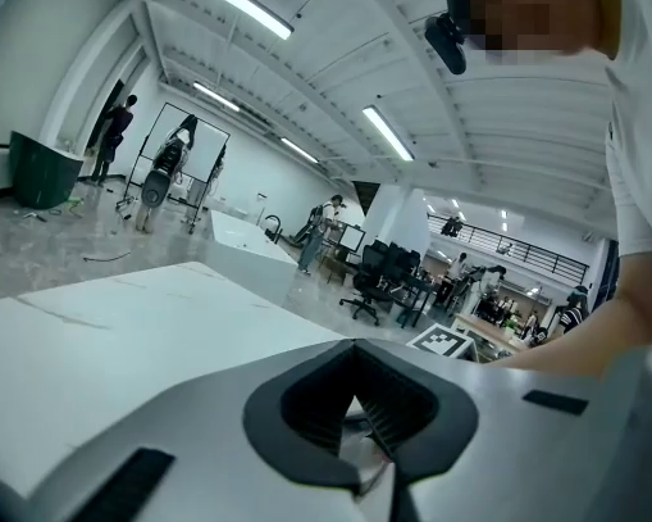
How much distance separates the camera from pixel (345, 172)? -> 465 cm
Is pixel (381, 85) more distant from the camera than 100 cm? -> Yes
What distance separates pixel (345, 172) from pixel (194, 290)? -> 490 cm
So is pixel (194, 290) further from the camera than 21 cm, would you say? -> Yes
